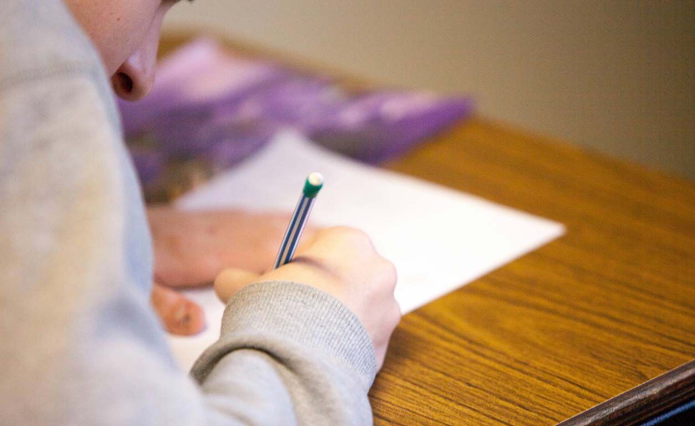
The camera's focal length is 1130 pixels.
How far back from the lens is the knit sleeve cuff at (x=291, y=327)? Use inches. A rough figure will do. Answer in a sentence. The camera sees the knit sleeve cuff at (x=291, y=327) at a depth of 22 inches.
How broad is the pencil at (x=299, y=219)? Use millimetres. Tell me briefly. Measured across, the pencil at (x=299, y=219) comes to 8 millimetres.
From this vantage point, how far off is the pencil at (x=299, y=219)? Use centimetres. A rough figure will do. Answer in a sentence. The z-distance from the camera to the pencil at (x=299, y=219) is 60 centimetres.
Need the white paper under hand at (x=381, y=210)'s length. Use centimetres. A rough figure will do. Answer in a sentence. The overall length of the white paper under hand at (x=381, y=210) works out to 26 centimetres.
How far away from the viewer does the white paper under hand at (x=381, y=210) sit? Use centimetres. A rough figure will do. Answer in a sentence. The white paper under hand at (x=381, y=210) sits 78 centimetres from the camera.
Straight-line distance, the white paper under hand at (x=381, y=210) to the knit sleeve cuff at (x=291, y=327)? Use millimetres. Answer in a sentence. In the real scene, the white paper under hand at (x=381, y=210) and the knit sleeve cuff at (x=291, y=327) are separated by 233 millimetres, point to point.
